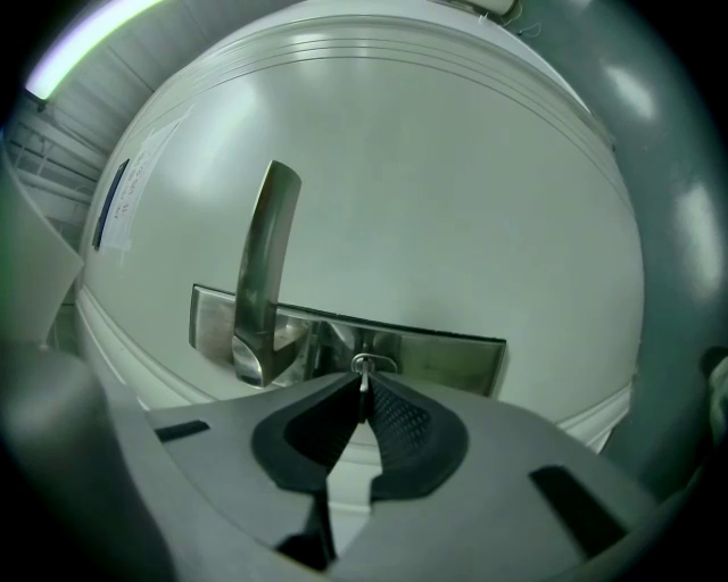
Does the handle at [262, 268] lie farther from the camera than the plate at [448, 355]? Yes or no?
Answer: no
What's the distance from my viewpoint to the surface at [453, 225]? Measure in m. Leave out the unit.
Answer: 0.143
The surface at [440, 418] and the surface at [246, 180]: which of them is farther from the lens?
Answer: surface at [246, 180]
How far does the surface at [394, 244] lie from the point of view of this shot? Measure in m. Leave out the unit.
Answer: 0.143
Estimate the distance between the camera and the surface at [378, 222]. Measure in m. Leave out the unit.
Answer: 0.144
